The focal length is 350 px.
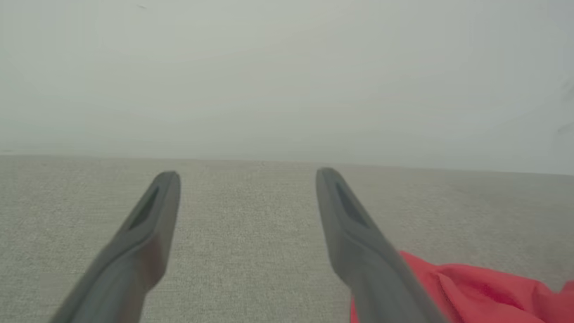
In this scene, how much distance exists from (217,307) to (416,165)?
585 millimetres

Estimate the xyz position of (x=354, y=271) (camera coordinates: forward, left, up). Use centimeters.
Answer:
(8.0, -1.5, -2.5)

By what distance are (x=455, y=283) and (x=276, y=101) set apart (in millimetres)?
416

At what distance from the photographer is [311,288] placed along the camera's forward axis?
27.1 centimetres

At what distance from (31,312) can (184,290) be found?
10.2 centimetres

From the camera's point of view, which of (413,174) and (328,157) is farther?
(328,157)

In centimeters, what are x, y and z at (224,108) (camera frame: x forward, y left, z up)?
(59.1, 11.1, 9.4)

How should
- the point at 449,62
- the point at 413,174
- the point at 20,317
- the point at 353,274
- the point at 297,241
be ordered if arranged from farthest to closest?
the point at 449,62 > the point at 413,174 > the point at 297,241 > the point at 20,317 > the point at 353,274

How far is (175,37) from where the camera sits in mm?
522

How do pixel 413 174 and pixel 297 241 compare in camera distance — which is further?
pixel 413 174

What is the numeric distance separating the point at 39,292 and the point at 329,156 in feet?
1.724

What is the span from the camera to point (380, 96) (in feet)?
2.085

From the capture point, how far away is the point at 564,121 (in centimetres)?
74.4

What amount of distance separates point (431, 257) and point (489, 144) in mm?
514

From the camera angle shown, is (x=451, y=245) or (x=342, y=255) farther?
(x=451, y=245)

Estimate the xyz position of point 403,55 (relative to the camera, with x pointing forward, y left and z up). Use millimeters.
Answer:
(607, -201, 184)

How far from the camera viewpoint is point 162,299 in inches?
9.49

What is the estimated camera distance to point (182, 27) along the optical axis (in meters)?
0.517

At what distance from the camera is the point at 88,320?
0.189ft

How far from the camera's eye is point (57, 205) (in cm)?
31.5

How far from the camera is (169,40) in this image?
522mm

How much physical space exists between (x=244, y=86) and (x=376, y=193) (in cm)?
29.3

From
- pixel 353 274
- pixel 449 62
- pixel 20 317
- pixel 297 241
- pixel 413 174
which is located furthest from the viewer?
pixel 449 62
